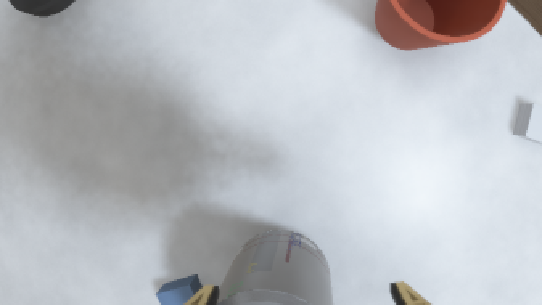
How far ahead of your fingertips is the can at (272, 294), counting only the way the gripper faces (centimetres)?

3.3 centimetres

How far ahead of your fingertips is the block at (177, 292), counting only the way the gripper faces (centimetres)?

11.8 centimetres

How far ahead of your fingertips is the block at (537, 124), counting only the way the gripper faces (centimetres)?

11.9 centimetres

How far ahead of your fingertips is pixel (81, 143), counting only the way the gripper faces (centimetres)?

14.8 centimetres

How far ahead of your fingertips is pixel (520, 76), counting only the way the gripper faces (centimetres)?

14.2 centimetres

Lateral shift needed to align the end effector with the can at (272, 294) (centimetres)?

1.5 centimetres left

